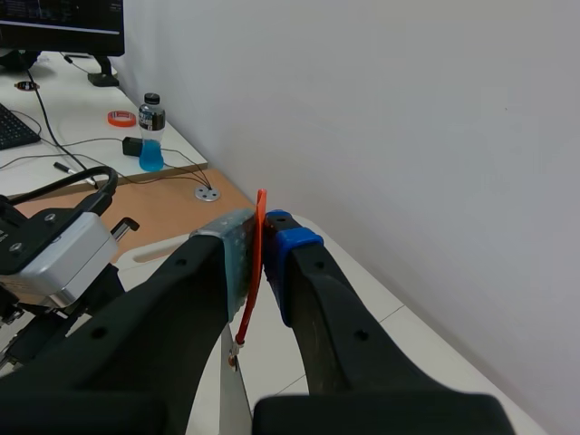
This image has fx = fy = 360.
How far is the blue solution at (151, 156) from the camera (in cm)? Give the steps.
Physical span: about 8.9 cm
Endpoints: (151, 140), (151, 170)
Span in pixels = 170 - 140 = 30 px
Distance from the camera = focal length * physical span / span in pixels = 360 * 8.9 / 30 = 106.8 cm
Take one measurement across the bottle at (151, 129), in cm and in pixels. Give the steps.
Physical span: about 22.2 cm
Endpoints: (151, 93), (151, 170)
Span in pixels = 170 - 93 = 77 px
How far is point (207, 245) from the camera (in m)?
0.096
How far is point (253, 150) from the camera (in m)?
0.983
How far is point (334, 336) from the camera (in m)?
0.065
